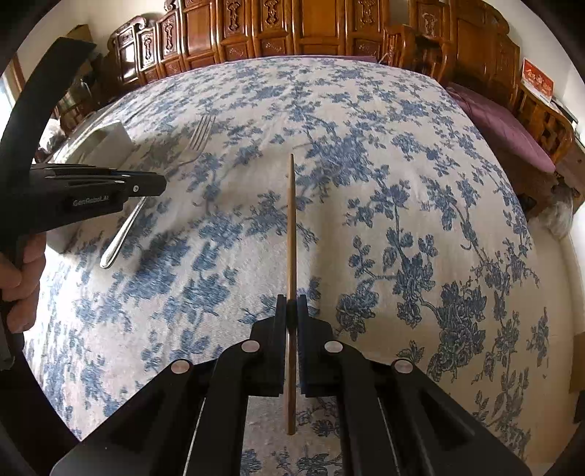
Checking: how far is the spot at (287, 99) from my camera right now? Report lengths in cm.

Somewhere near 28.0 cm.

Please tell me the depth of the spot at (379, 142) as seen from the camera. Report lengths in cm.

21.2 cm.

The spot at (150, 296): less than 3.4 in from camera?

no

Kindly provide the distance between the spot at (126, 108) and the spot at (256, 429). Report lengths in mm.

I'd say 777 mm.

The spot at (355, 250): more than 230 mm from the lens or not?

no

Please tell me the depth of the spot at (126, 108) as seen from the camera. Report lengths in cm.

The camera is 43.7 cm from the spot at (126, 108).

